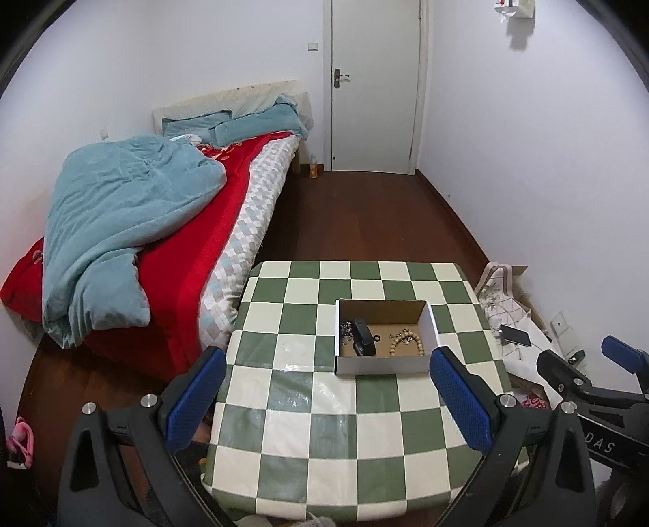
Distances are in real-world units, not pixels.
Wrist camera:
spatial distance the point at (196, 284) to the point at (286, 296): 8.0 inches
the point at (286, 296)/the point at (488, 179) closer to camera: the point at (286, 296)
larger camera distance the point at (242, 251) or the point at (402, 290): the point at (242, 251)
foreground pick, the point at (196, 284) vs the point at (325, 181): the point at (196, 284)
the point at (369, 413) distance from viewpoint: 13.8 inches
Euclidean distance the point at (369, 413) to the point at (402, 290): 11.4 inches
point-to-point distance the point at (325, 181)–the point at (242, 251): 63.9 inches
